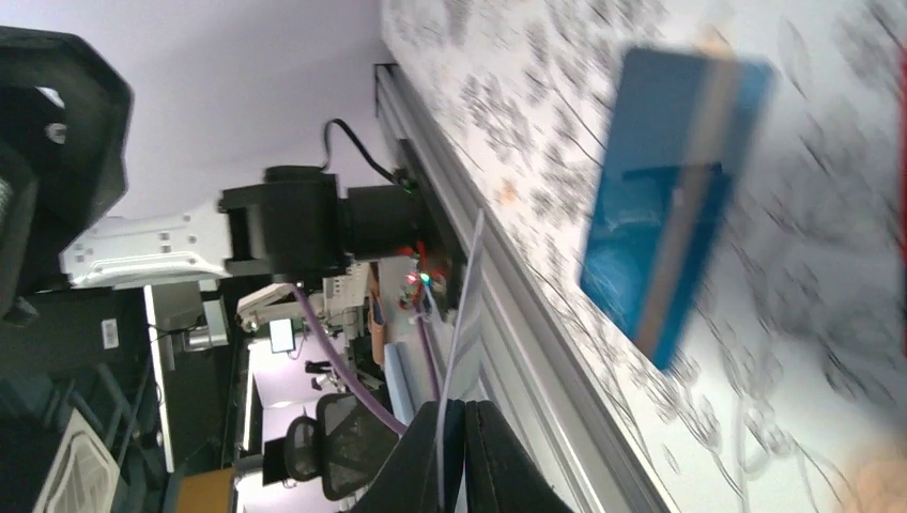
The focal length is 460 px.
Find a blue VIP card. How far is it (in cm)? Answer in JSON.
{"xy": [672, 168], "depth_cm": 12.5}
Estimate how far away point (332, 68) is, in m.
0.599
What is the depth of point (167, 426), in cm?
80.6
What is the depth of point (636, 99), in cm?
13.5
